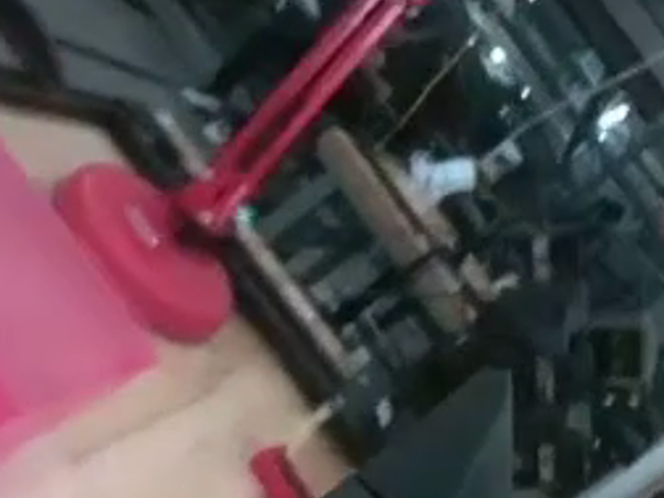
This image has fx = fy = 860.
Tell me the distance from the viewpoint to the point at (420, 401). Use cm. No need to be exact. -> It's 75 cm away.
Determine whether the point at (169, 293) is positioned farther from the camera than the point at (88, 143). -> No
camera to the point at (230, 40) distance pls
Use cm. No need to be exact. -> I'd say 479 cm.
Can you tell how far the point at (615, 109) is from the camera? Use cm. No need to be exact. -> 405 cm from the camera.
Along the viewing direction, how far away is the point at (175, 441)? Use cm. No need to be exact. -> 54 cm or so.
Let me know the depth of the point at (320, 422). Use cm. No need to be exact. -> Maybe 75 cm.
